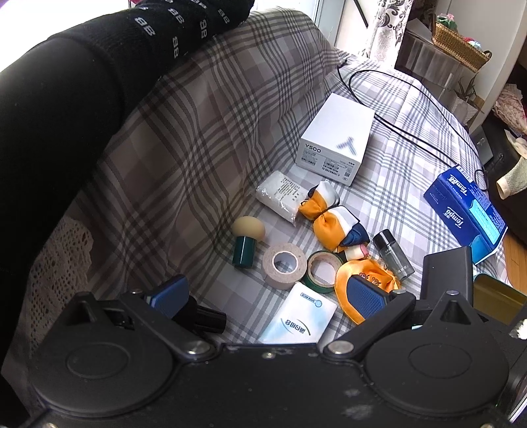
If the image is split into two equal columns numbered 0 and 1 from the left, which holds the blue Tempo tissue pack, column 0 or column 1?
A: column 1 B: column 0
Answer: A
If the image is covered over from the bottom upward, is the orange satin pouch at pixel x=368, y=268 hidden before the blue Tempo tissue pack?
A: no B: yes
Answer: B
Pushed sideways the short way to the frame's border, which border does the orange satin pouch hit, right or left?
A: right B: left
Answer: A
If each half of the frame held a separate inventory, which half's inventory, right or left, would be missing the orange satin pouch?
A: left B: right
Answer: A
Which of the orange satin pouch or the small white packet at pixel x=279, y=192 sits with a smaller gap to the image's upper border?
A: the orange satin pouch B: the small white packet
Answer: B
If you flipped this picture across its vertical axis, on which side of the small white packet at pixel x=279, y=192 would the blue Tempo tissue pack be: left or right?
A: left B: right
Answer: A
